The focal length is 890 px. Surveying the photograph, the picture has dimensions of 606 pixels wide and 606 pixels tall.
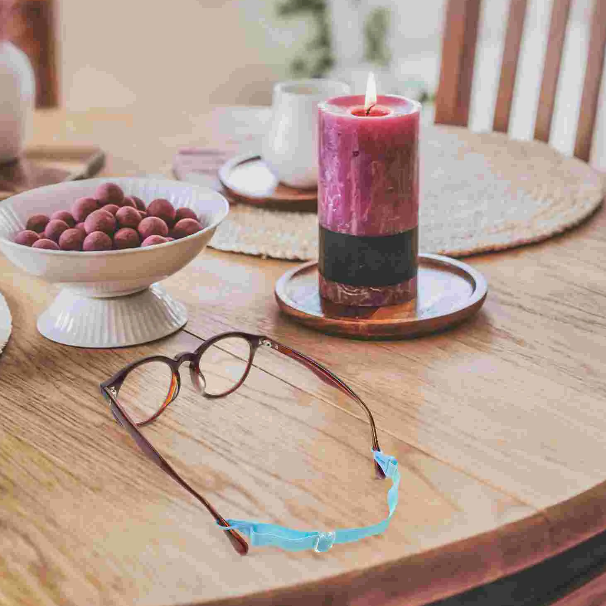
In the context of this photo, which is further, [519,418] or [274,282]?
[274,282]

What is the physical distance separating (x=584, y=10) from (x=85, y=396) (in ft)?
10.5

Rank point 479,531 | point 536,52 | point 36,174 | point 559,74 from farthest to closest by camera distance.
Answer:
1. point 536,52
2. point 559,74
3. point 36,174
4. point 479,531

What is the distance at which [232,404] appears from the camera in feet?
2.28

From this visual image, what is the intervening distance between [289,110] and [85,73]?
2.62 meters

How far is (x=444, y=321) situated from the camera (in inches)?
31.3

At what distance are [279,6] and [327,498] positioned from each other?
3.43 metres

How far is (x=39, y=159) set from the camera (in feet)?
4.26

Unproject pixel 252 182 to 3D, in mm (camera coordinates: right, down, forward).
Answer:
(-67, -160, 1185)

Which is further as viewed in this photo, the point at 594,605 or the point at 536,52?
the point at 536,52

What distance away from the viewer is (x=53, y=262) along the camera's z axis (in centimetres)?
73

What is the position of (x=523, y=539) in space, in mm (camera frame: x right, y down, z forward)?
(136, 146, 549)

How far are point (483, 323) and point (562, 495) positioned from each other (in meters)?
0.27

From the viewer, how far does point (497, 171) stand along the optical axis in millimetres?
1243

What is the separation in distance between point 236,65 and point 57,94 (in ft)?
2.67

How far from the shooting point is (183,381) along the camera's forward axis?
0.73m

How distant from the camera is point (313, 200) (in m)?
1.12

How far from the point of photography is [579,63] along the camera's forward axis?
3.50 metres

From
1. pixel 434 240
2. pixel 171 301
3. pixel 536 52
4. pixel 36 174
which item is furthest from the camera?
pixel 536 52

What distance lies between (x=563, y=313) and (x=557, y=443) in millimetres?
238

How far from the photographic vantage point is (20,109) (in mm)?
1233

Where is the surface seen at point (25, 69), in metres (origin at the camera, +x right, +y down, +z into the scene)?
(-0.38, -0.32, 1.23)

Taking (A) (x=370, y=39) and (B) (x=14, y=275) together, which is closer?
(B) (x=14, y=275)
